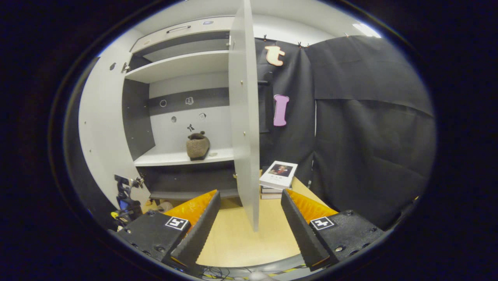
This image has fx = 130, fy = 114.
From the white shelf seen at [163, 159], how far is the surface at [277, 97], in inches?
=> about 36.3 inches
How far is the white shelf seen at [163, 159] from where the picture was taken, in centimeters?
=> about 41.8 centimeters
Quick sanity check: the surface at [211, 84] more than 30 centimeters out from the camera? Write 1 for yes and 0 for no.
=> 1
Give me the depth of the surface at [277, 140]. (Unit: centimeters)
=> about 103.5 centimeters
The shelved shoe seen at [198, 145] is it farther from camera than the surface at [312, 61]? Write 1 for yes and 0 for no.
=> 0
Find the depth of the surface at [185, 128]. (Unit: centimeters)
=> about 63.2 centimeters
